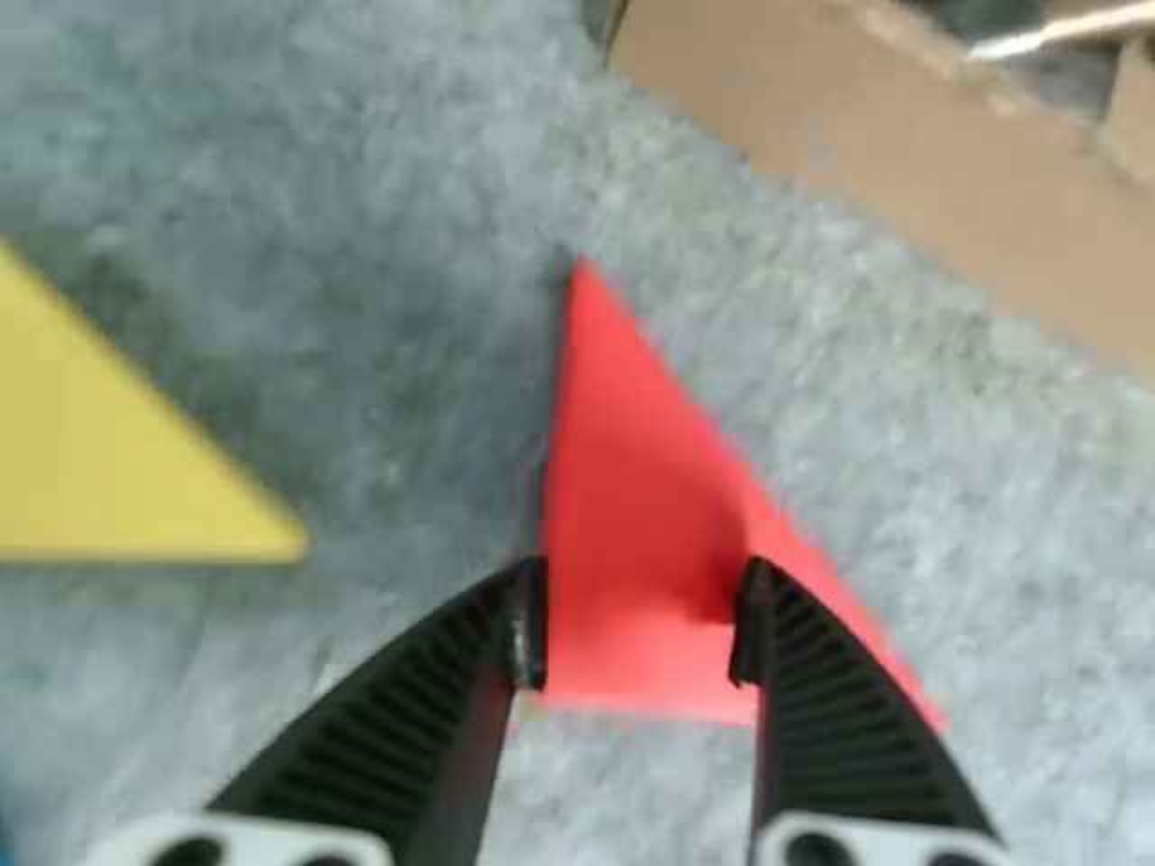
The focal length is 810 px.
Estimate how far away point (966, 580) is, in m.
0.13
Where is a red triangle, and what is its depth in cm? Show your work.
Pixel: (659, 515)
Edges: (549, 641), (754, 478)
Apparent span = sqrt((754 - 549)^2 + (641 - 478)^2) = 262 px
Real span: about 3.8 cm
Distance from the camera = focal length * real span / apparent span = 810 * 3.8 / 262 = 11.7 cm
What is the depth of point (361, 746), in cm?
8.5
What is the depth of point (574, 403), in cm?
11.6
